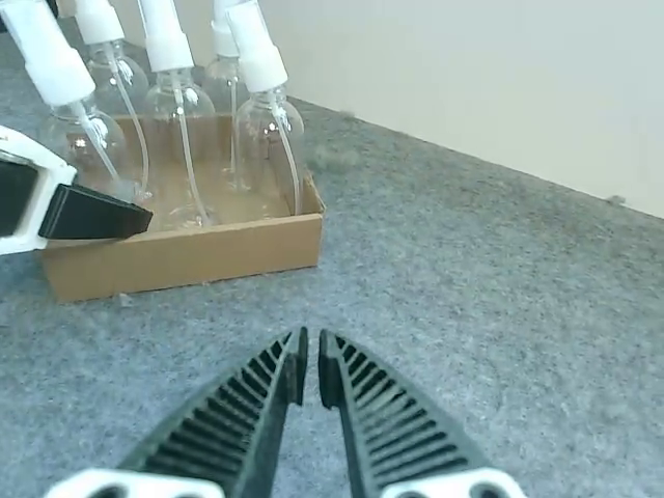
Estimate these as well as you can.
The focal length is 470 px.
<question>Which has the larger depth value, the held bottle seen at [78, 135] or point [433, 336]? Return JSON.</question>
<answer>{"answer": "point [433, 336]"}</answer>
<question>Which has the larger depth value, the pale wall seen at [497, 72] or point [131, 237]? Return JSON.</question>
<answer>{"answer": "pale wall seen at [497, 72]"}</answer>
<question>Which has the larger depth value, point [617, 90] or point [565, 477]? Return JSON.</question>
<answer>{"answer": "point [617, 90]"}</answer>
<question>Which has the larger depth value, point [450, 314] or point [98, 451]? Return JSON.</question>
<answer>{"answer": "point [450, 314]"}</answer>
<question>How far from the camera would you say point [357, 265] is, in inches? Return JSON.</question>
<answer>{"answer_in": 12.5}</answer>
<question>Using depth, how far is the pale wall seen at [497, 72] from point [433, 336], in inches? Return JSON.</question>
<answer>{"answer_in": 9.7}</answer>
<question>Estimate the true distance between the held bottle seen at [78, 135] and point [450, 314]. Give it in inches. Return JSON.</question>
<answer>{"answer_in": 9.0}</answer>
